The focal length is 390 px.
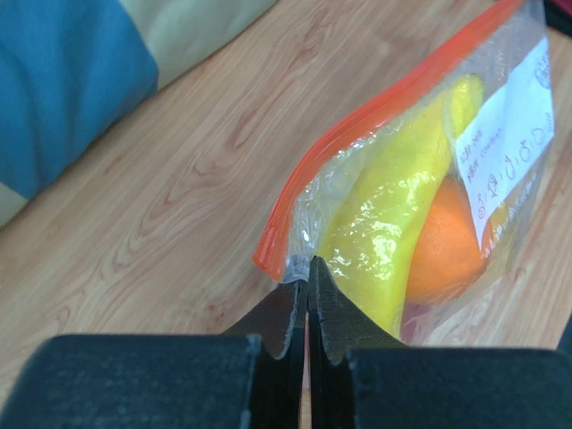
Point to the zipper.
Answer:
(371, 112)

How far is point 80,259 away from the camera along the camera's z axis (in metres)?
0.36

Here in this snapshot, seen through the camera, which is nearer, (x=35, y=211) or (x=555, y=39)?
(x=35, y=211)

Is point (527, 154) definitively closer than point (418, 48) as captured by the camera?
Yes

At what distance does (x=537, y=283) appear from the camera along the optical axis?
0.35 metres

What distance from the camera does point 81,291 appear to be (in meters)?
0.35

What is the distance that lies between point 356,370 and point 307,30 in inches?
18.15

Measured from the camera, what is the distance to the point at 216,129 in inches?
15.70

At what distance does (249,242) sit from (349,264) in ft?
0.67

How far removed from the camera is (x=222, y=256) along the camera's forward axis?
359 mm

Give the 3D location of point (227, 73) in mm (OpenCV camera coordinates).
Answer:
(-62, -151, 420)

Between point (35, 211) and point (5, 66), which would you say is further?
point (35, 211)

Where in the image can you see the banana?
[389,214]

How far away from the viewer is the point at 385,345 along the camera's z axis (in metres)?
0.07

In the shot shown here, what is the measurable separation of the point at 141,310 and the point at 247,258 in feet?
0.33

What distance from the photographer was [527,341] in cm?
33.3

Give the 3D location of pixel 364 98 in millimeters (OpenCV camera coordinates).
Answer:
(84, -125, 410)

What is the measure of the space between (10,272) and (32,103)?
0.512ft

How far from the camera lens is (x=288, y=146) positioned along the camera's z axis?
0.39 m
